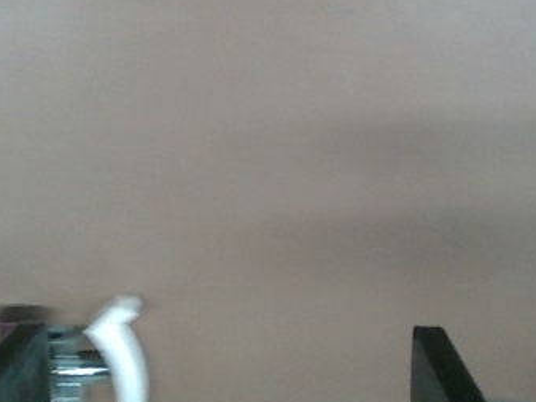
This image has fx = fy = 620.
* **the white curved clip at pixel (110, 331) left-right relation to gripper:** left
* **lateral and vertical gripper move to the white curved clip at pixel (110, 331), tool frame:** 96mm to the left, 95mm down
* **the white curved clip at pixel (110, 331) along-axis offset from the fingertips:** 237mm
